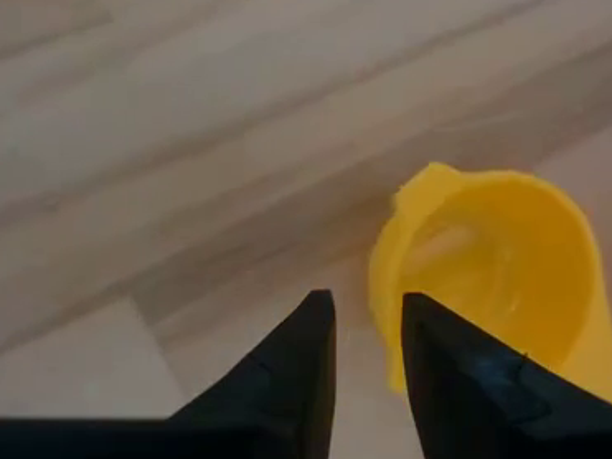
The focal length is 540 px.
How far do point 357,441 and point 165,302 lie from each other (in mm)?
78

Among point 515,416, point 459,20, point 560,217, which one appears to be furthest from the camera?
point 459,20

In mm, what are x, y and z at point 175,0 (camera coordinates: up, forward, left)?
(64, 149, 36)

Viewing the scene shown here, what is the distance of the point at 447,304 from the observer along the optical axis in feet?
0.558

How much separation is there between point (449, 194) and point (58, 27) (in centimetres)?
11.3

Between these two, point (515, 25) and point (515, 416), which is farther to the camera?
point (515, 25)

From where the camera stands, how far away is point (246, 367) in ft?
0.232

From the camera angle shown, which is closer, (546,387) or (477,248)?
(546,387)

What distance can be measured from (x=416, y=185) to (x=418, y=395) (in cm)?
6.1

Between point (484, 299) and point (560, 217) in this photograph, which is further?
point (484, 299)

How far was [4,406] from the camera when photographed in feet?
0.507

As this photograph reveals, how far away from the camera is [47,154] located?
14.8 cm

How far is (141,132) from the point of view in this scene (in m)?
0.152

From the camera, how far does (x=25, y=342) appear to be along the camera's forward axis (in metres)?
0.153

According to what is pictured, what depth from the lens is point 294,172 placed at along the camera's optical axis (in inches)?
6.35

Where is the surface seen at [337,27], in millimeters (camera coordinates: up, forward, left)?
(60, 158, -10)

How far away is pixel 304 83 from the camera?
0.158 m

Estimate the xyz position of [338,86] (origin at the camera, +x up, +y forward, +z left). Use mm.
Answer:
(43, 160, -10)

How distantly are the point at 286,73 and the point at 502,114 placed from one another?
0.235 ft

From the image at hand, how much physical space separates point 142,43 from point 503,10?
11.1 cm

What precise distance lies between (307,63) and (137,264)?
0.077 metres

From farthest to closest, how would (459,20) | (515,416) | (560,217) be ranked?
(459,20) > (560,217) > (515,416)

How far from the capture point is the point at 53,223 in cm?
15.1
